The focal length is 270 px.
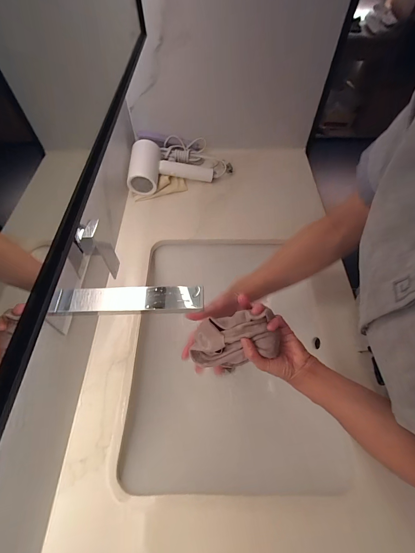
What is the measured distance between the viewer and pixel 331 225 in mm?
428

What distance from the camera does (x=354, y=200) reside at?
406 mm

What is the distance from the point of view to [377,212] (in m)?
0.293

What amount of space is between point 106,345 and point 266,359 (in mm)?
282

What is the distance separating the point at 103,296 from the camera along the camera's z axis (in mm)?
375

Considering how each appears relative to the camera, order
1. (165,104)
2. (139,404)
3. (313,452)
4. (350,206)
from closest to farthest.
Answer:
(350,206), (313,452), (139,404), (165,104)

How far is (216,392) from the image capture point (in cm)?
56.3

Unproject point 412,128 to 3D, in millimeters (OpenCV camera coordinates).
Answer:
(181, -130, 241)

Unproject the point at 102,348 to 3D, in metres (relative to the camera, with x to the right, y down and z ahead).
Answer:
(-0.186, 0.129, 0.485)

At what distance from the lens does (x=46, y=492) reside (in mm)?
427

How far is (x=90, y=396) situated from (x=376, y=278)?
17.36 inches

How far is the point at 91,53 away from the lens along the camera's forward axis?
0.732 meters

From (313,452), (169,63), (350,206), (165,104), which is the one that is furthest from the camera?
(165,104)

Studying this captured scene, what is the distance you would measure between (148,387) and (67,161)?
0.656 meters

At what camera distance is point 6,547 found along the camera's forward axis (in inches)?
14.41

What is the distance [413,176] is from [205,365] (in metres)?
0.354

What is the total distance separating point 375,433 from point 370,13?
2470mm

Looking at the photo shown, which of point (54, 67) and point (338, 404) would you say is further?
point (54, 67)

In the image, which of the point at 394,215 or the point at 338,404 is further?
the point at 338,404

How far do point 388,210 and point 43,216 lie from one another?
82.4 centimetres

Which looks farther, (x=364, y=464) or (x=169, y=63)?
(x=169, y=63)

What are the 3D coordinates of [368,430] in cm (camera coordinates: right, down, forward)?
(19.3, 18.4, 32.7)

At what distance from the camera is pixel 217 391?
0.564 metres
